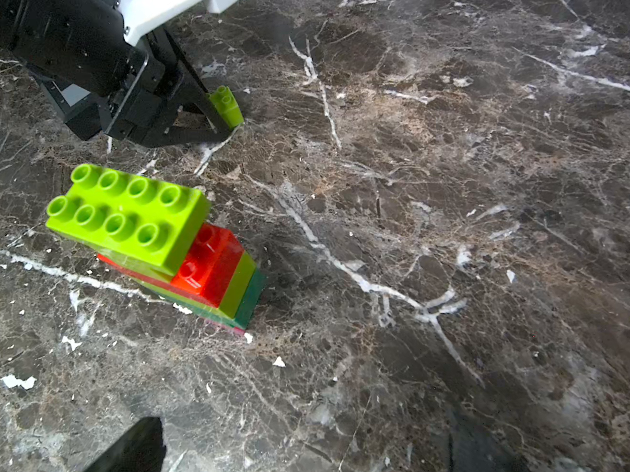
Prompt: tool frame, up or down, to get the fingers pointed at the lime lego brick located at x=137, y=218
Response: up

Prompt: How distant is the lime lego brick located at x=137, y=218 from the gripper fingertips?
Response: approx. 9.4 centimetres

